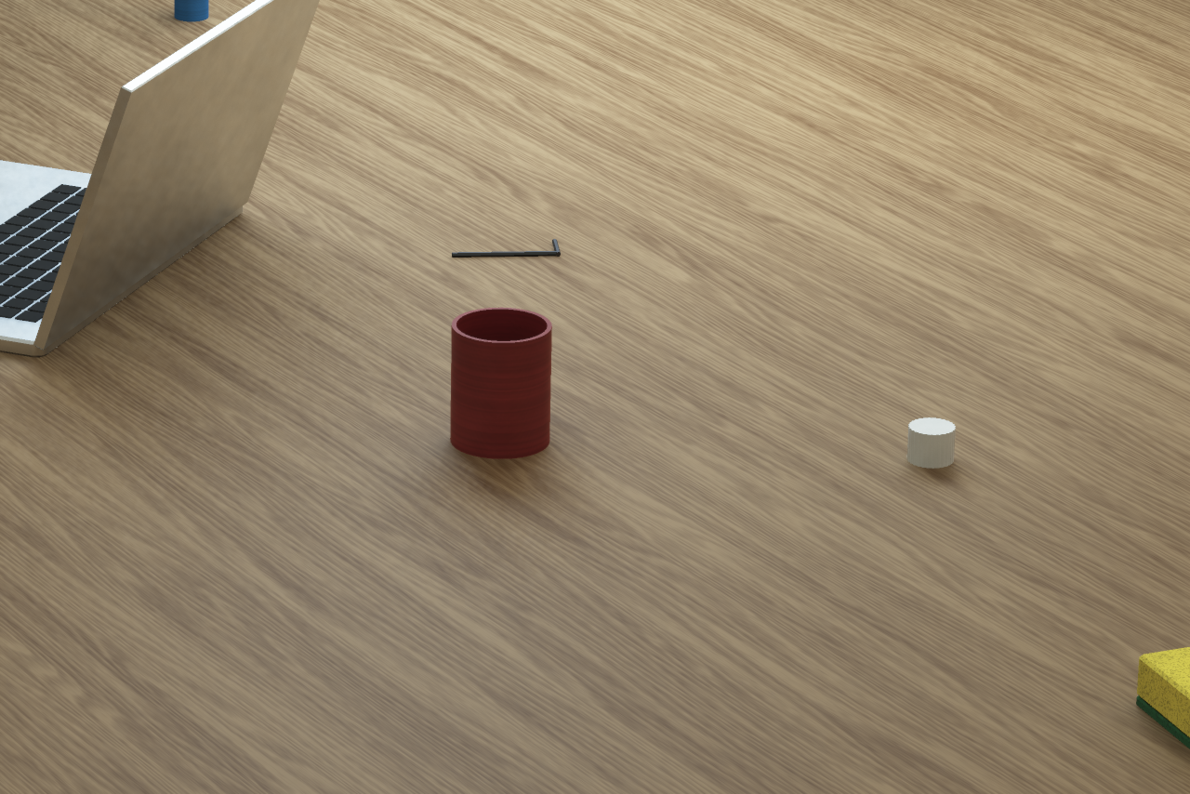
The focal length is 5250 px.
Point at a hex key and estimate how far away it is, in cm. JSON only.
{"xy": [510, 253], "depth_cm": 375.3}
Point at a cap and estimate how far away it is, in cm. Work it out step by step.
Location: (931, 443)
Edges: (930, 467), (932, 418)
Size in the image = √((932 - 930)² + (467 - 418)²) = 49 px
Physical size ≈ 3.2 cm
Depth = focal length · physical size / size in the image = 5250 · 3.2 / 49 = 342.9 cm
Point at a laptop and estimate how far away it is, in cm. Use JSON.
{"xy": [146, 178], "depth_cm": 357.0}
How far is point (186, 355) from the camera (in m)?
3.557
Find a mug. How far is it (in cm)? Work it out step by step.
Location: (500, 383)
Edges: (500, 458), (501, 308)
Size in the image = √((501 - 500)² + (458 - 308)²) = 150 px
Physical size ≈ 10.3 cm
Depth = focal length · physical size / size in the image = 5250 · 10.3 / 150 = 360.5 cm
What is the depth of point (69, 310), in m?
3.551
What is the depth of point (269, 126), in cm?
378.7
